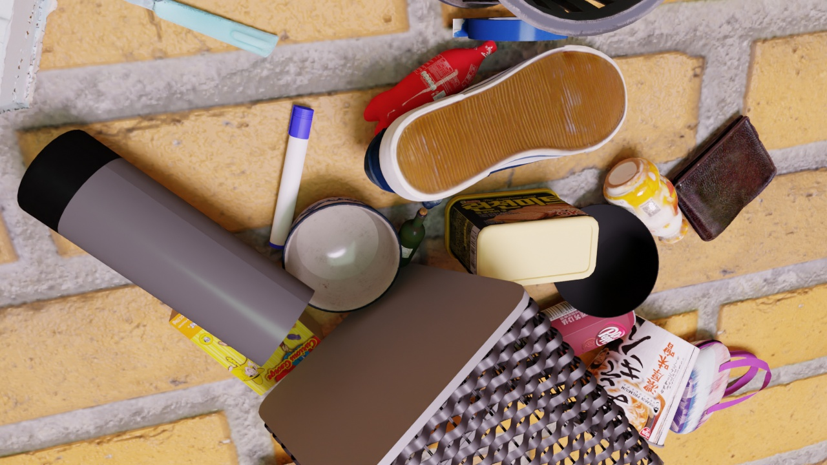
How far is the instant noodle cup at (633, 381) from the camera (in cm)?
71.9
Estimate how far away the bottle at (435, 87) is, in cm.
56.5
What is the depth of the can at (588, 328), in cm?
69.6
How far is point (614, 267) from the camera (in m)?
0.638
